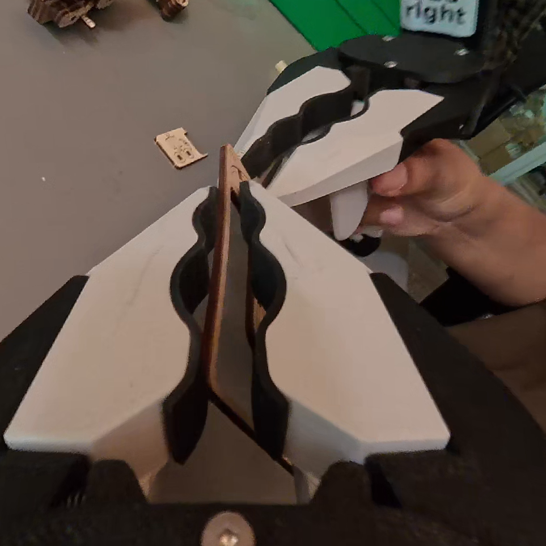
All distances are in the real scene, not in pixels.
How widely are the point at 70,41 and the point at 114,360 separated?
0.225m

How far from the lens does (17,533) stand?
0.051m

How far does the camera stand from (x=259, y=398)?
0.079 m

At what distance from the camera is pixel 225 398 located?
0.479 feet

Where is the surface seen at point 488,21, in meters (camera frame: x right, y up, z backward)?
(0.106, 0.126, -0.227)

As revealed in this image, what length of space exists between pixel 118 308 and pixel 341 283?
0.044 m

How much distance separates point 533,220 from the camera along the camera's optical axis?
0.362 m

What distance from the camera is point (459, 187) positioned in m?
0.272

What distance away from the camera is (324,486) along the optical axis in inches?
2.44

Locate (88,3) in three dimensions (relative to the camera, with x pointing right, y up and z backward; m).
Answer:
(-0.101, 0.146, -0.226)

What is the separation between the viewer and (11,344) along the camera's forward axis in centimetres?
7.7

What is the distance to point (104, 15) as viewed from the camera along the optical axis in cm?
26.0
